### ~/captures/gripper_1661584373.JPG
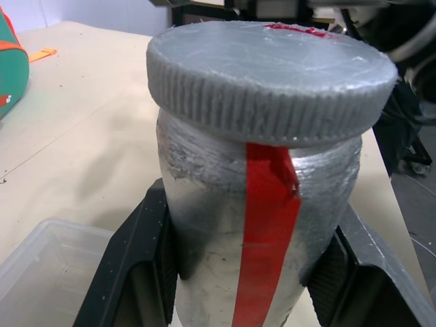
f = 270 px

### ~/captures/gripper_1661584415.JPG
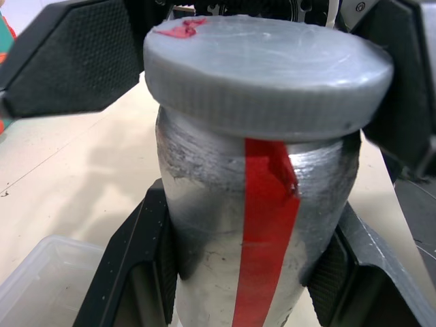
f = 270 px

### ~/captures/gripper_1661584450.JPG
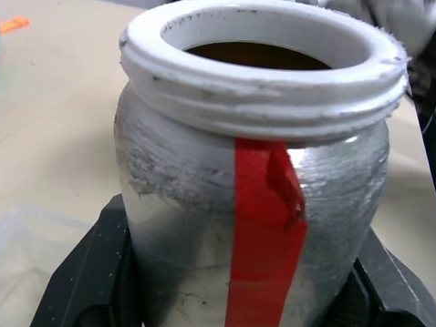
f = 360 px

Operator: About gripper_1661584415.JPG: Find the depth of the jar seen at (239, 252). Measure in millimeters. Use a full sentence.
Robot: The z-distance from the camera to the jar seen at (239, 252) is 59 millimeters.
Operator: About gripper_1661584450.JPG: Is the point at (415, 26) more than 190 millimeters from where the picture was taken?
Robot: yes
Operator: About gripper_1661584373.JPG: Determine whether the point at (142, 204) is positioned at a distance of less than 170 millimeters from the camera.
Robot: yes
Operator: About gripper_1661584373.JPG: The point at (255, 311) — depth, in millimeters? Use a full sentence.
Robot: The image puts the point at (255, 311) at a depth of 70 millimeters.
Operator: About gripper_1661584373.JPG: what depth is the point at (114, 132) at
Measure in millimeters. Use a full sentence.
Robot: The distance between the lens and the point at (114, 132) is 345 millimeters.
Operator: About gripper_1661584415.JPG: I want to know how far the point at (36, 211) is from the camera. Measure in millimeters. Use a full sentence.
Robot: The point at (36, 211) lies at roughly 251 millimeters from the camera.
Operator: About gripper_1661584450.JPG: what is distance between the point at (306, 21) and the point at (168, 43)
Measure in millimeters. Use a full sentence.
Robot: A straight line from the point at (306, 21) to the point at (168, 43) would be 26 millimeters long.
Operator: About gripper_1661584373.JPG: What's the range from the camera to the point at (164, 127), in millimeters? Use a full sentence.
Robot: The z-distance from the camera to the point at (164, 127) is 58 millimeters.
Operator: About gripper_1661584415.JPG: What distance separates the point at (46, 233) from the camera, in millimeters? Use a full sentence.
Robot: The z-distance from the camera to the point at (46, 233) is 233 millimeters.
